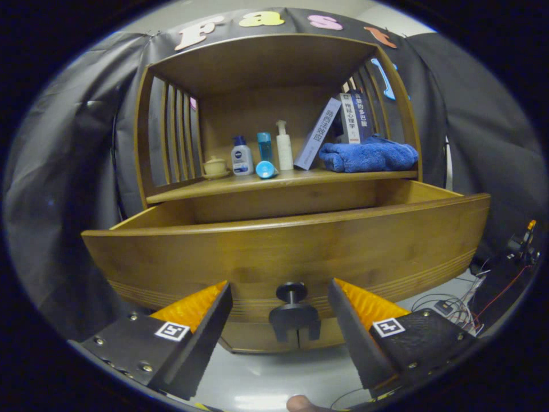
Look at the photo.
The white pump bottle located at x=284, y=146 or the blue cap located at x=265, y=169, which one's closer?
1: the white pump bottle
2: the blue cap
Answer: 2
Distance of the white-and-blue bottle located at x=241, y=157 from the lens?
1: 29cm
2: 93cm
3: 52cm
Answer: 3
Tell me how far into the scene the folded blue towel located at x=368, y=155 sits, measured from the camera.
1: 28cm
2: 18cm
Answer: 1
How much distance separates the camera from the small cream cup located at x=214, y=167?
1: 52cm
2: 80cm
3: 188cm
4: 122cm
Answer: 1
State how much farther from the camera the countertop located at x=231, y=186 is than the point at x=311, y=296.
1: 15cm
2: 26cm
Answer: 1
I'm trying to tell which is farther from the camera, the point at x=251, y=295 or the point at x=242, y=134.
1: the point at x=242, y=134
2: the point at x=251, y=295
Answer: 1
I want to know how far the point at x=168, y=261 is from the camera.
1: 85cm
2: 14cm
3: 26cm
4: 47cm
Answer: 2
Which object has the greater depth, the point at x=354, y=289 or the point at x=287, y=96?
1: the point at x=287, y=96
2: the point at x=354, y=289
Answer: 1
